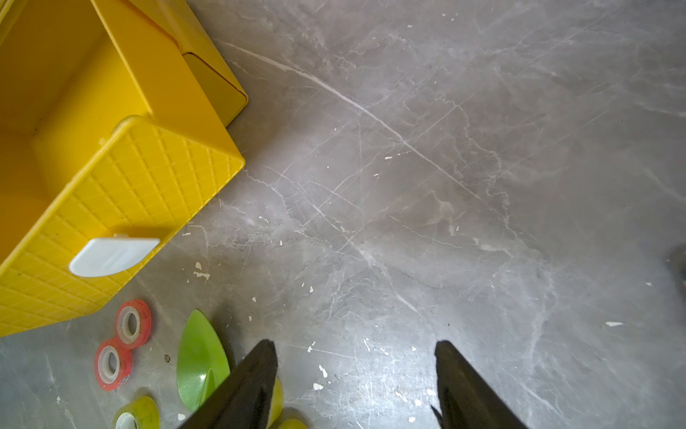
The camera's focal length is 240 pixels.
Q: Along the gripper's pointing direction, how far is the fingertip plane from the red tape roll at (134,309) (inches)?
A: Still 5.7 in.
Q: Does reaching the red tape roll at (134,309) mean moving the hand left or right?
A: Left, no doubt.
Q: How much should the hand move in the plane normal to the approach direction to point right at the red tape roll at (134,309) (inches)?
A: Go 10.1 in left and 5.2 in down.
